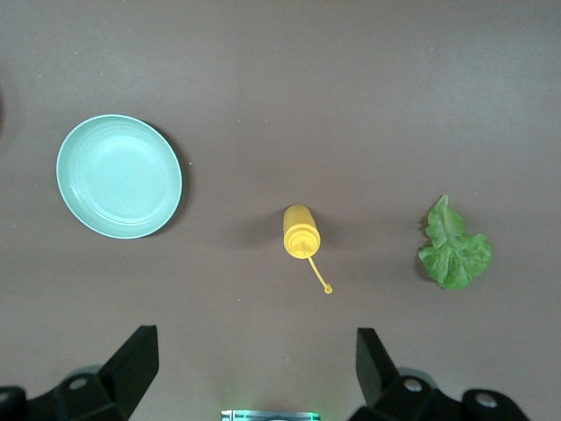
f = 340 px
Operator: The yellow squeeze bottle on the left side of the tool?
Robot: no
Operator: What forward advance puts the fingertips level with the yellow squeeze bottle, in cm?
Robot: 26.7
